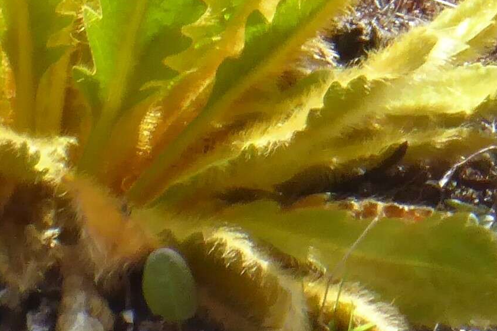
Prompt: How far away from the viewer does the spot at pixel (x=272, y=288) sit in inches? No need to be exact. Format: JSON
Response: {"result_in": 18}

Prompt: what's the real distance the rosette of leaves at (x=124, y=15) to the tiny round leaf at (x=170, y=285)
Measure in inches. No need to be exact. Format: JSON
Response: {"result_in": 3}

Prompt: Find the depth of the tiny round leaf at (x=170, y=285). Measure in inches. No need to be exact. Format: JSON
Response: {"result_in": 19}

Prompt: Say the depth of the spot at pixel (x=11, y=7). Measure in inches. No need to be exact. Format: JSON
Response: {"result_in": 20}

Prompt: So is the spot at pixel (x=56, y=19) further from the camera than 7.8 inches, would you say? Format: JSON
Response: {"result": true}

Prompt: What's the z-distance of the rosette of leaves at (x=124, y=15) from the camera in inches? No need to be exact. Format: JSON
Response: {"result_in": 19}

